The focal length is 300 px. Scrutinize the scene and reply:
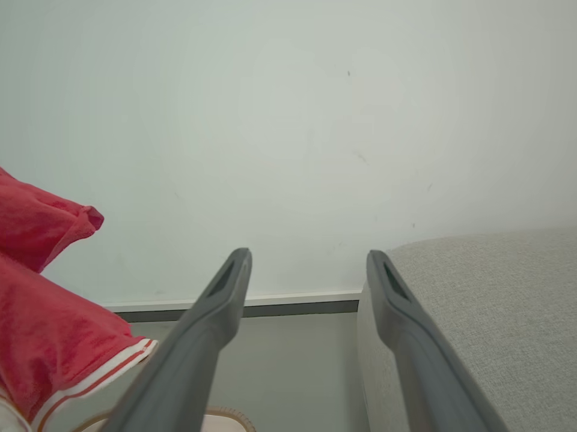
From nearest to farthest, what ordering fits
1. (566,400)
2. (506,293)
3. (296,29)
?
(566,400) → (506,293) → (296,29)

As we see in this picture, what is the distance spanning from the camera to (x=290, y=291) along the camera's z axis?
2.646ft

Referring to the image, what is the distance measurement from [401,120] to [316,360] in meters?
0.58

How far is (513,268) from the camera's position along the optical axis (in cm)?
32.8

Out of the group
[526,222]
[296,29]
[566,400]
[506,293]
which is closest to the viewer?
[566,400]

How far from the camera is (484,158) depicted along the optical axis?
62.8cm

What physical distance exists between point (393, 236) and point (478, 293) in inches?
16.37

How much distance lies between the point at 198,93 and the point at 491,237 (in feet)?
1.99

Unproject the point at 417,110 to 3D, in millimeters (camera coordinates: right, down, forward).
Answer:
(267, -221, 606)

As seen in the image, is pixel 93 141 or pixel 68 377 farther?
pixel 93 141

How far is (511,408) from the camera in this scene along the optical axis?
19.7cm

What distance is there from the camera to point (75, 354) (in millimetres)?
221

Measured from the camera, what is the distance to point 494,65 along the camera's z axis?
560 millimetres

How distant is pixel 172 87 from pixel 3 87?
14.69 inches

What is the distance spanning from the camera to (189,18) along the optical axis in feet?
1.92

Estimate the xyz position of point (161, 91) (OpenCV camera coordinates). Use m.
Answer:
(-0.258, -0.255, 0.641)

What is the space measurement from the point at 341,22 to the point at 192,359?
645 mm

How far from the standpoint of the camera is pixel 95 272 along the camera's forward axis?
831mm

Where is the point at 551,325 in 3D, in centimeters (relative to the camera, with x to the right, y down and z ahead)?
(24.5, 10.1, 24.2)

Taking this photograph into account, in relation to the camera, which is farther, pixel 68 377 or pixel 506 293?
pixel 506 293

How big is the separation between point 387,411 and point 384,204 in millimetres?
479

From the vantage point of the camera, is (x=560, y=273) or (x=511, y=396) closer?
(x=511, y=396)

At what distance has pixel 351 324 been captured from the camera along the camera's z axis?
0.77 meters
